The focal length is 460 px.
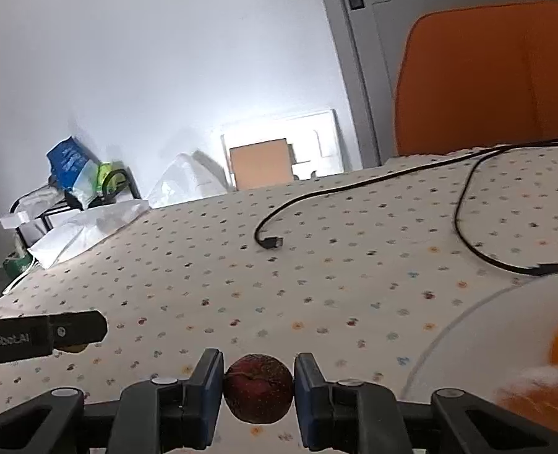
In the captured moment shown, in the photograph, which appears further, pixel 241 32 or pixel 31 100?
pixel 31 100

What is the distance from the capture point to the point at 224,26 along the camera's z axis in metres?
1.654

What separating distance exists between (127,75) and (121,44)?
141 millimetres

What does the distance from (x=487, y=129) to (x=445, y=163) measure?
8.59 inches

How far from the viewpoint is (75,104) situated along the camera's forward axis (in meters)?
1.903

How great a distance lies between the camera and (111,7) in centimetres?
166.9

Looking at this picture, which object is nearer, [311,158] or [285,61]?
[285,61]

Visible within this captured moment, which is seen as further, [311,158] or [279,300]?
[311,158]

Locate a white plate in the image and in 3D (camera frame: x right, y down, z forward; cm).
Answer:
(497,325), at (11.5, 5.0, 22.0)

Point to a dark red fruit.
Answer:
[258, 387]

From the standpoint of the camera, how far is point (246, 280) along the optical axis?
1.295 ft

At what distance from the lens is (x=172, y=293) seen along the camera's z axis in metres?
0.407

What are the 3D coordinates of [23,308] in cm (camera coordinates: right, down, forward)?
(-28.6, 8.9, 45.8)

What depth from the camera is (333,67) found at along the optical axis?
65.45 inches

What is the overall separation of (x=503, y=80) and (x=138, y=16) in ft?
4.941

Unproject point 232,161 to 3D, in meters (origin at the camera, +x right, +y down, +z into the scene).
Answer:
(-0.187, -0.266, 1.852)

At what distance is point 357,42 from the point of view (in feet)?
5.206

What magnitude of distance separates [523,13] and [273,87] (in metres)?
1.192

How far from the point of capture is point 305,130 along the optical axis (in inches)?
69.85
